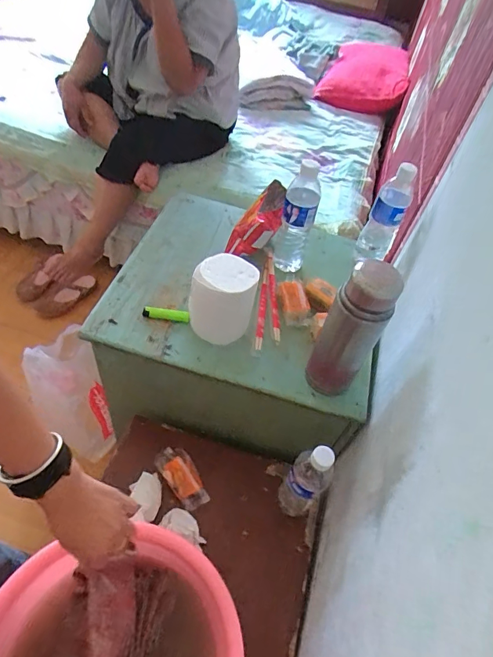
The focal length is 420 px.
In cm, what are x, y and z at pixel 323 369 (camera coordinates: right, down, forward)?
(12.4, 6.7, 68.2)

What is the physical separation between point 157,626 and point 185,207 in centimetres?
79.1

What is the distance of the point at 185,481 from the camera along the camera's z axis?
2.478 feet

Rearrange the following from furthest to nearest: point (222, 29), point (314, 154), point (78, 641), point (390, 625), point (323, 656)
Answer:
point (314, 154), point (222, 29), point (78, 641), point (323, 656), point (390, 625)

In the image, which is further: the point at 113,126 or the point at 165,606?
the point at 113,126

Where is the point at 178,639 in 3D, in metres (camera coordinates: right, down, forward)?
(-0.094, 0.434, 0.591)

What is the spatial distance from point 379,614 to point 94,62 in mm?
1738

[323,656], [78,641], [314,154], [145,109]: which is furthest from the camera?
[314,154]

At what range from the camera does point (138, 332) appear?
2.389ft

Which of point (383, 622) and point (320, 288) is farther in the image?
point (320, 288)

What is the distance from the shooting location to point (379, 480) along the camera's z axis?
0.555m

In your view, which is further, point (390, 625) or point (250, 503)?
point (250, 503)

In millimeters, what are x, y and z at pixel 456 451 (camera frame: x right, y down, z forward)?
(194, 114, 392)

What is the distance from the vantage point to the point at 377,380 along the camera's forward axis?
722mm

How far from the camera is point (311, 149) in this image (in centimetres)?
156.0

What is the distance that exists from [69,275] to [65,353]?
2.240 ft

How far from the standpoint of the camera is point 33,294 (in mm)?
1639

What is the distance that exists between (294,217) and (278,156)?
0.845 meters

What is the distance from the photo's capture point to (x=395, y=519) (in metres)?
0.465

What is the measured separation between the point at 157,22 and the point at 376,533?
147.6 cm

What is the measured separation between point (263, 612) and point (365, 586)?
29.5 centimetres

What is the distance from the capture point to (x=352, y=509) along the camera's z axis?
638 millimetres

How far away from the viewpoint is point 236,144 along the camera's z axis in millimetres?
1556
